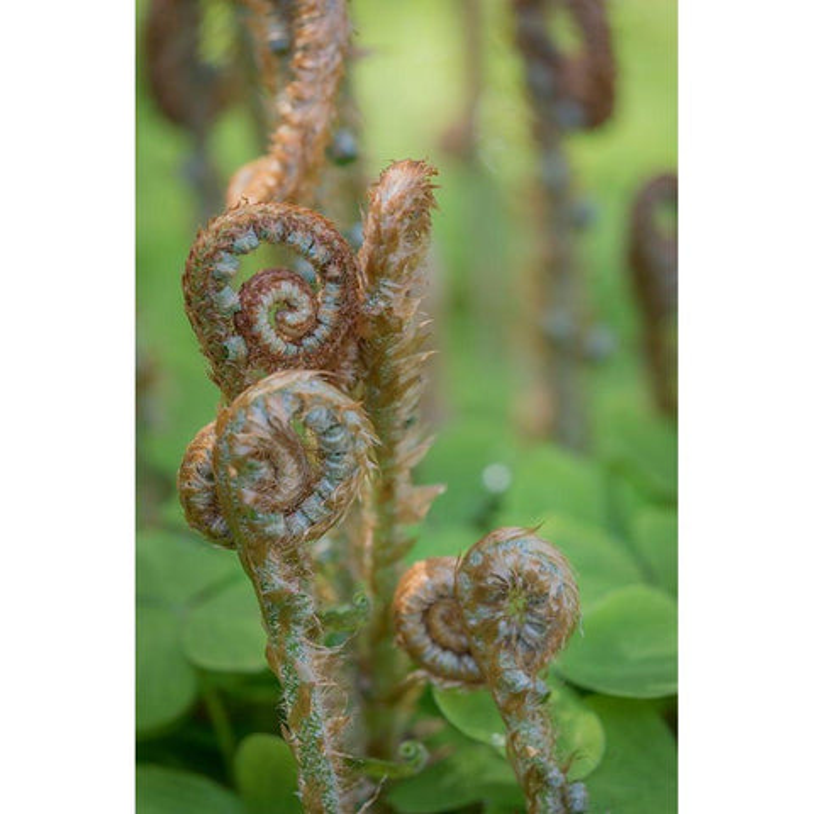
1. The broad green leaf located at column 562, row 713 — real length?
About 3.2 cm
